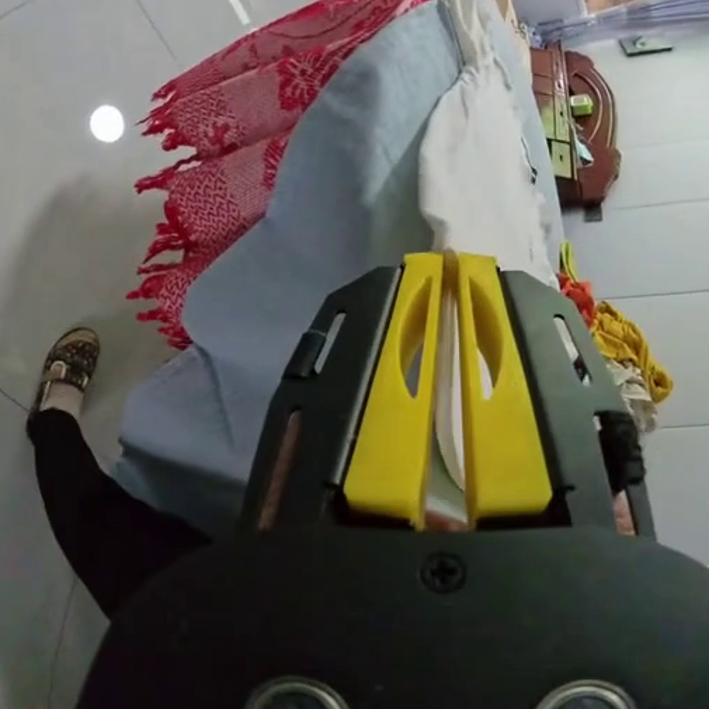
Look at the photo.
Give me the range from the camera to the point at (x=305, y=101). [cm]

42.3 cm

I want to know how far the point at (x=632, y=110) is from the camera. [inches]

97.7 in

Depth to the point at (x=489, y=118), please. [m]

0.676 m

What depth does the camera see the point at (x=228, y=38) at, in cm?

132.9 cm

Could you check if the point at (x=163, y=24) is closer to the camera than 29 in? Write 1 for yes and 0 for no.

0

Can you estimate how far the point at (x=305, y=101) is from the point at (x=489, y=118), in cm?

45.7 cm

